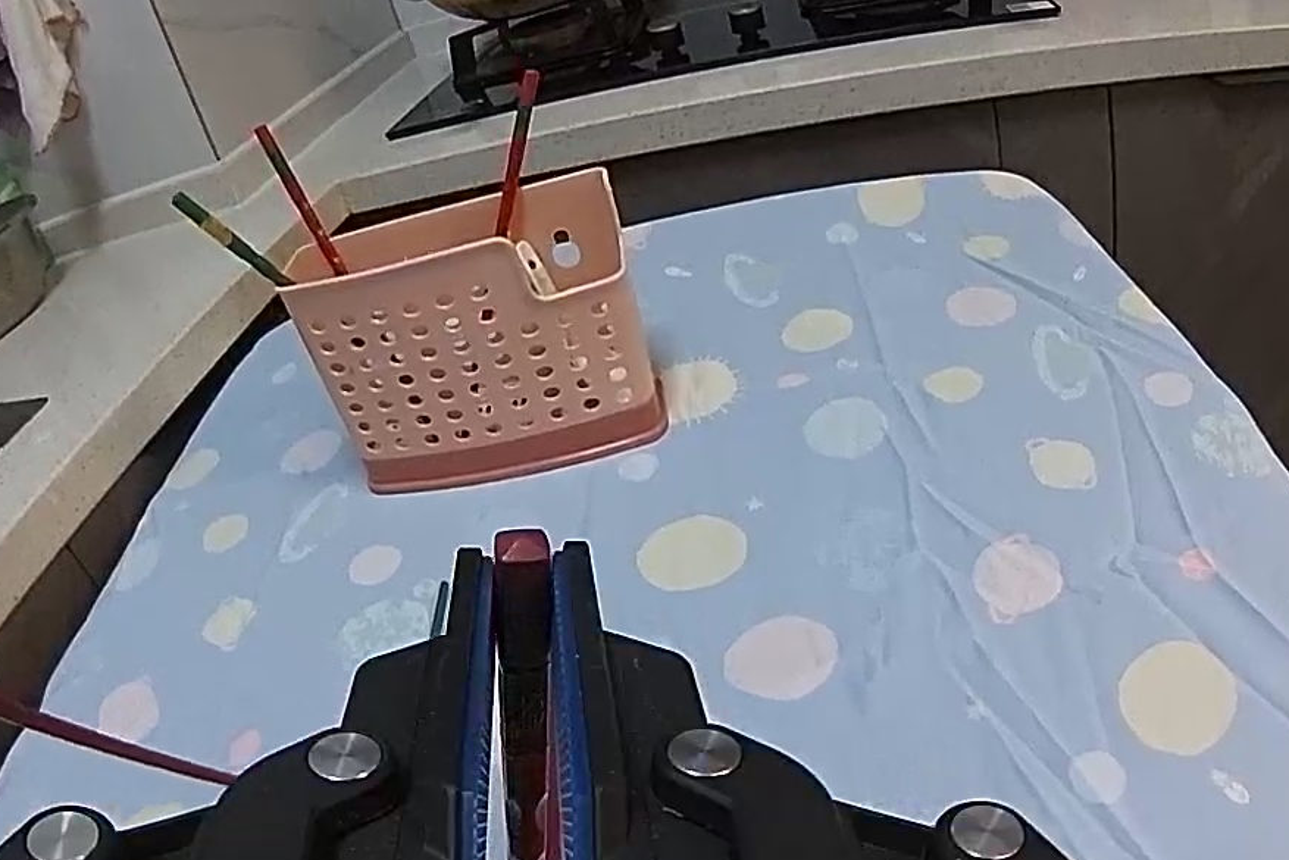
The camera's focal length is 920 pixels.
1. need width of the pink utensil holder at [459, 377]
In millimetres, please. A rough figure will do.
180 millimetres.
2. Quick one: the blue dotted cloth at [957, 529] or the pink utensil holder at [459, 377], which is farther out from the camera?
The pink utensil holder.
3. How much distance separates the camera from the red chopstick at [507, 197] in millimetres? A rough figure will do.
496 millimetres.
